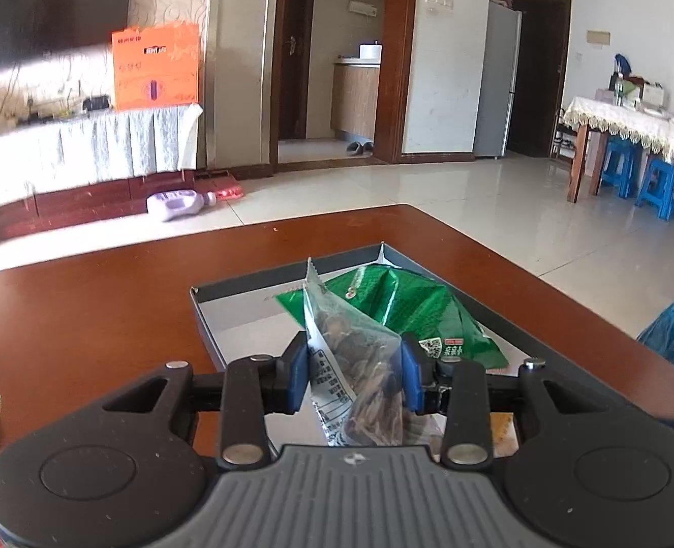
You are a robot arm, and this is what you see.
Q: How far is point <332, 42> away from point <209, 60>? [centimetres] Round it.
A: 175 centimetres
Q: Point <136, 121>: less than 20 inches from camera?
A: no
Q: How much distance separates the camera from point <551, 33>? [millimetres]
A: 3064 millimetres
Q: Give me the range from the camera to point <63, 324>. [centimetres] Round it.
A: 26 centimetres
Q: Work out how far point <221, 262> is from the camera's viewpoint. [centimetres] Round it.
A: 38 centimetres
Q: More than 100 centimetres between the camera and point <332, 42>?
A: yes
